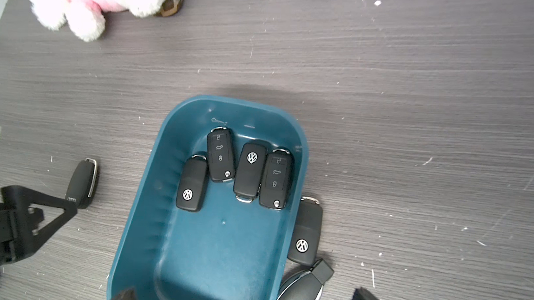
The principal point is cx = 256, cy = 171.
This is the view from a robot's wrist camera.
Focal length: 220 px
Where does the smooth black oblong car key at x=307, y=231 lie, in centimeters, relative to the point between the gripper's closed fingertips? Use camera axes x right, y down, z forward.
(6.1, 1.0, 14.9)

